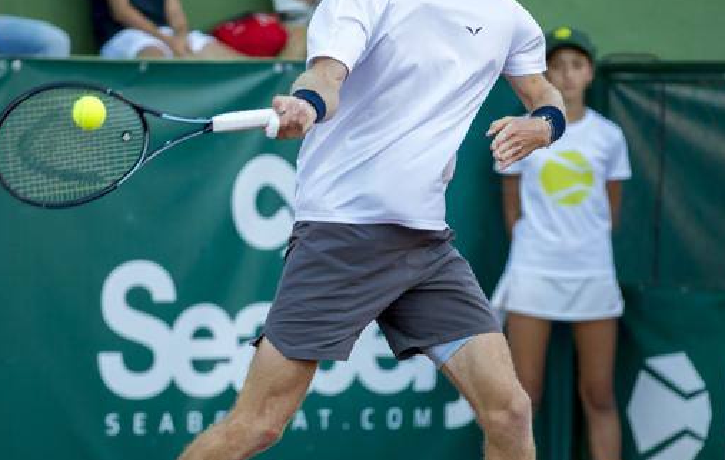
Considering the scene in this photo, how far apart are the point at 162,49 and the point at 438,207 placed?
7230mm

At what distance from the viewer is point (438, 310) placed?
1102cm

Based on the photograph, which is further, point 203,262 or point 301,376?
point 203,262

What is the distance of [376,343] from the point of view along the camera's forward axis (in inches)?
690

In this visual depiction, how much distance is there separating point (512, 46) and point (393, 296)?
887 mm

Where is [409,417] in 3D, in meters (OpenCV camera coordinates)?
(0.21, 0.84, 17.75)

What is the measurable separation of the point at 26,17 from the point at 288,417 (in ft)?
28.1

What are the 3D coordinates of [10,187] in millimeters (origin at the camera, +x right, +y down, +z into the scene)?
(-975, -117, 11058)

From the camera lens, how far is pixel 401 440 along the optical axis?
17730 mm

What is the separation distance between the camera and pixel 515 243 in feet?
58.3

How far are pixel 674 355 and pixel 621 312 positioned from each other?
12.0 inches

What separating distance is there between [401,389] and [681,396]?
1.24 meters

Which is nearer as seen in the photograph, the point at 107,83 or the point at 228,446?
the point at 228,446

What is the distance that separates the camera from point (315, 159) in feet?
36.1

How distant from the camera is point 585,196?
17.6m

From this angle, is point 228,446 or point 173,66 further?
point 173,66

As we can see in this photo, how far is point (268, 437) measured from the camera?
10725 mm

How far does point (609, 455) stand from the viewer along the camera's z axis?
58.2ft

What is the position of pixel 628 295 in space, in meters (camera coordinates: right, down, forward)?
(1.20, 0.29, 18.04)

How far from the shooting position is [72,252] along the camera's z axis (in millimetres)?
16675

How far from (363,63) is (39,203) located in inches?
39.7
